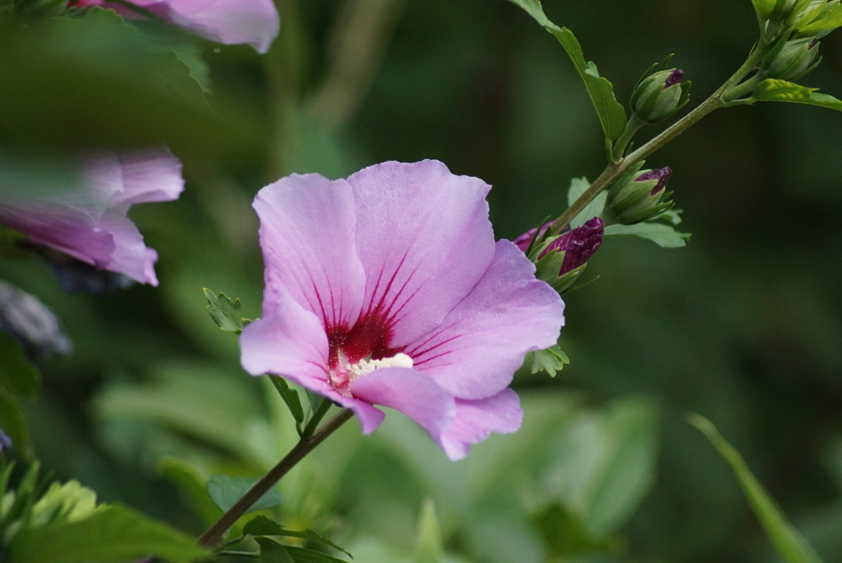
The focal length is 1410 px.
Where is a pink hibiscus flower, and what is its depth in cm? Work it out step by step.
Pixel: (397, 299)
Edges: (256, 209), (514, 370)
Size in pixels = √((514 - 256)² + (370 - 209)²) = 304 px
Actual size ≈ 8.4 cm
Depth = focal length × actual size / size in pixels = 1410 × 8.4 / 304 = 39.0 cm
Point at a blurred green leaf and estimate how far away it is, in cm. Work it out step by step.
Pixel: (105, 540)
Edges: (13, 541), (194, 540)
Size in pixels = √((194 - 13)² + (541 - 540)²) = 181 px
Actual size ≈ 4.3 cm
Depth = focal length × actual size / size in pixels = 1410 × 4.3 / 181 = 33.5 cm
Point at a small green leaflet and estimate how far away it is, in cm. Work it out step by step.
Pixel: (280, 531)
Edges: (247, 523), (353, 555)
Size in pixels = √((353 - 247)² + (555 - 523)²) = 111 px
Actual size ≈ 3.0 cm
Depth = focal length × actual size / size in pixels = 1410 × 3.0 / 111 = 38.1 cm
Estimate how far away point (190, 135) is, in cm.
22.4
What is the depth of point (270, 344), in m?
0.35
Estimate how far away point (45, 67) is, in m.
0.23
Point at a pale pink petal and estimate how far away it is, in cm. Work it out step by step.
Pixel: (420, 242)
Edges: (413, 339), (424, 160)
Size in pixels = √((424 - 413)² + (339 - 160)²) = 179 px
Actual size ≈ 5.0 cm
Depth = focal length × actual size / size in pixels = 1410 × 5.0 / 179 = 39.4 cm
